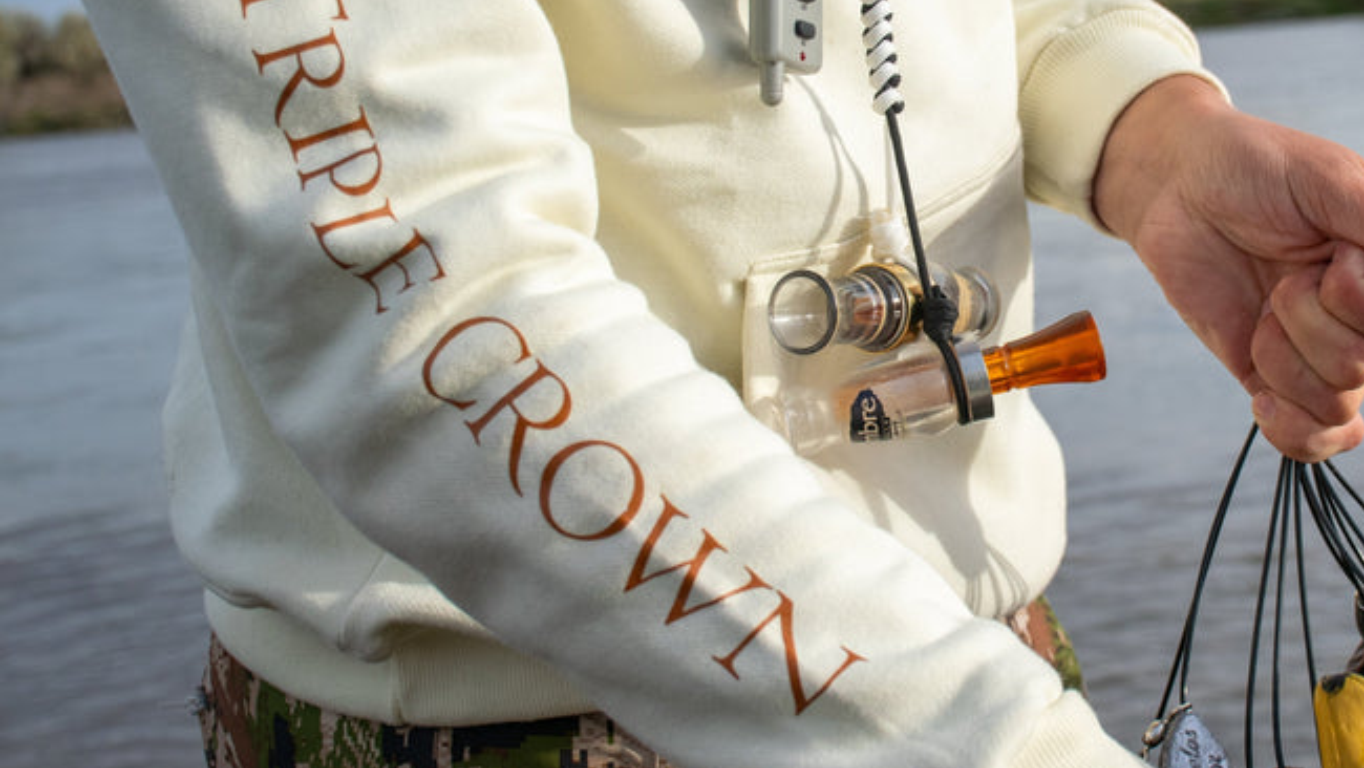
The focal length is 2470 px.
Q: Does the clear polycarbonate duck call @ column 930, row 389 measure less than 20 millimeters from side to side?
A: no
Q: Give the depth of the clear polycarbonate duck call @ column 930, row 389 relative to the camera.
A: about 1070 millimeters
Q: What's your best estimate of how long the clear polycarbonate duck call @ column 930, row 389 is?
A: about 145 millimeters
